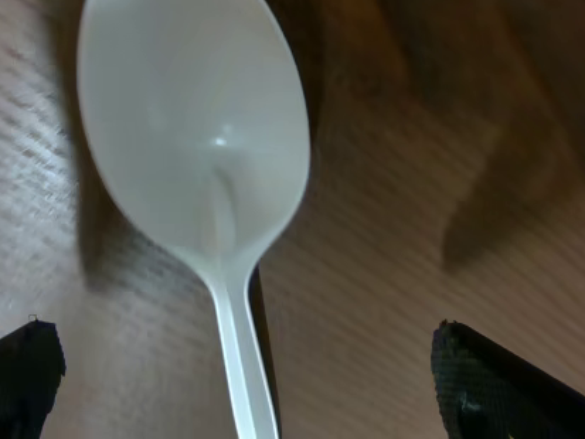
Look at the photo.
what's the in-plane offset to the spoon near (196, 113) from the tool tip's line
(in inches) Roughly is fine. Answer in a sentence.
Shift it 0 in to the left and 2 in up.

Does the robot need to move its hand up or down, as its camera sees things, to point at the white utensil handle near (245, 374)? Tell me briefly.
Direction: down.

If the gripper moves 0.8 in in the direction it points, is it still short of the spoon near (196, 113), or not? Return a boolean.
False

